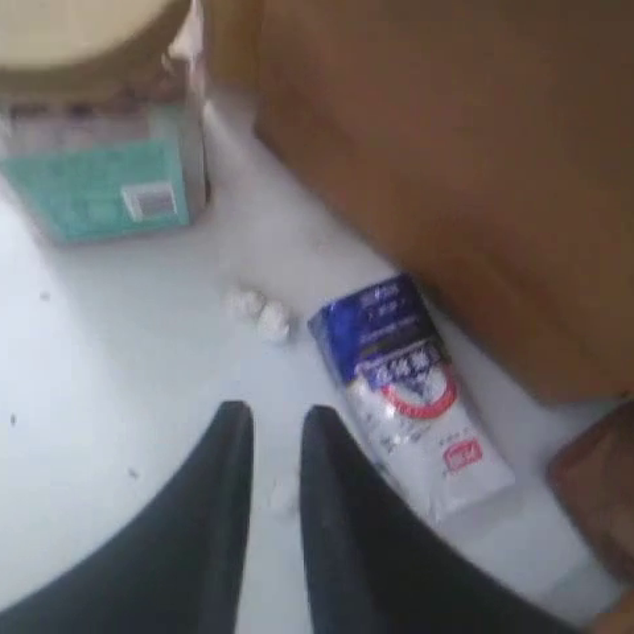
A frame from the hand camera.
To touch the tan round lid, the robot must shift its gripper 2.4 inches left, 2.8 inches up and 3.5 inches forward.
